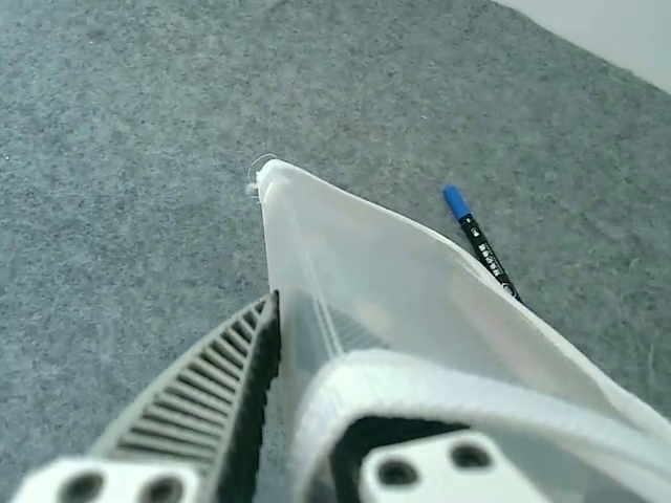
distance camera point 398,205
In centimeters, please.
In camera coordinates, point 398,205 has a depth of 34.8 centimeters.

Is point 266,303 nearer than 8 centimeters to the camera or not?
no

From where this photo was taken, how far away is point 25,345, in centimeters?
The camera sees point 25,345 at a depth of 28.8 centimeters.

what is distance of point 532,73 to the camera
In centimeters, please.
In this image, the depth of point 532,73 is roughly 41.0 centimeters.

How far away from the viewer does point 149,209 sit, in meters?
Looking through the camera, point 149,209 is about 0.329 meters away.

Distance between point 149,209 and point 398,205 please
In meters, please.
The distance from point 149,209 to point 398,205 is 0.176 meters.

